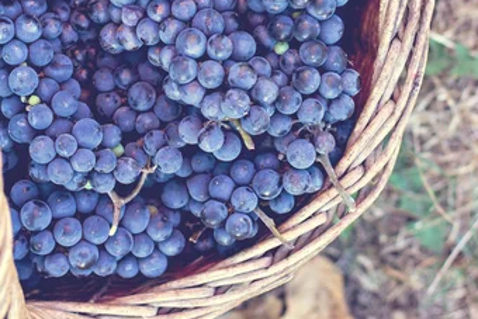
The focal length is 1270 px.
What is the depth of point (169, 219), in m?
0.675
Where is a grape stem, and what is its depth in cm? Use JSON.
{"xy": [128, 197], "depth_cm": 65.6}
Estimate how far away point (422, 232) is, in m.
0.894
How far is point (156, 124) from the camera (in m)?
0.675
